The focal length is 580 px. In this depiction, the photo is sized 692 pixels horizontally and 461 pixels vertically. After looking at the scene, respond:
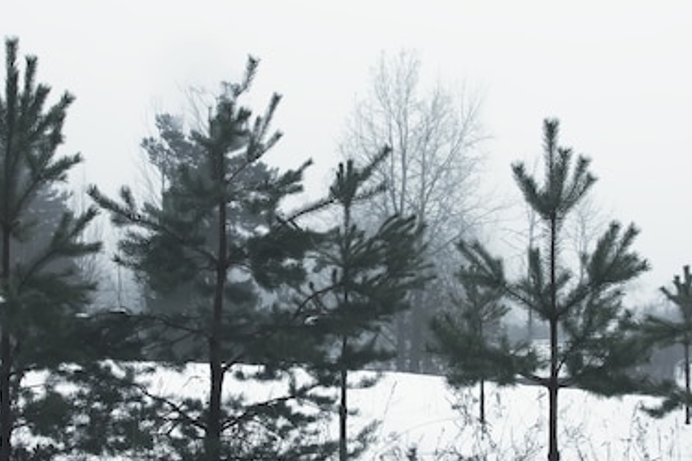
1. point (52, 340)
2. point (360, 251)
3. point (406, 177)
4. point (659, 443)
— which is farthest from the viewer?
point (406, 177)

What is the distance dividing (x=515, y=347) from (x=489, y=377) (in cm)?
40

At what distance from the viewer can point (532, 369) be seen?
5.19 metres

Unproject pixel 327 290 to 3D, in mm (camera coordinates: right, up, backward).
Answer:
(-189, -630, -6003)

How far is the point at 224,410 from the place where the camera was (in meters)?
5.93

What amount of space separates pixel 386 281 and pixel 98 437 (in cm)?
316

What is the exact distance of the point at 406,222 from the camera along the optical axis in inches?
244

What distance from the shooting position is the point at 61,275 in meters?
5.36

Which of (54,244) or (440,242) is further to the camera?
(440,242)

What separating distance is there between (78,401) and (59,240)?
60.6 inches

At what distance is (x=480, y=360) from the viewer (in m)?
5.24

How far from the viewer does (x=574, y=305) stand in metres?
5.36

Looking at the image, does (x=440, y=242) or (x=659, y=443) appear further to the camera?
(x=440, y=242)

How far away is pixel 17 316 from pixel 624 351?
204 inches

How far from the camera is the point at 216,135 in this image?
594 centimetres

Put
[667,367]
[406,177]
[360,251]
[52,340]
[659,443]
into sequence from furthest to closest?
[667,367], [406,177], [659,443], [360,251], [52,340]

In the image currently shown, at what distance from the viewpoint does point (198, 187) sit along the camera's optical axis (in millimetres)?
5738

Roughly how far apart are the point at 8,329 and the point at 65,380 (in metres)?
0.82

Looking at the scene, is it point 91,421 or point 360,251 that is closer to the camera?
point 91,421

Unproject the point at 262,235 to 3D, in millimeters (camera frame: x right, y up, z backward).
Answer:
(-873, -59, -6152)

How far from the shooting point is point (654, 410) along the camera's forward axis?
15.8 ft

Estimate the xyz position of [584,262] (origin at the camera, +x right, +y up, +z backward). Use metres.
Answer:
(2.18, -0.30, -5.30)

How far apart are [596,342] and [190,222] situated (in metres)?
4.04
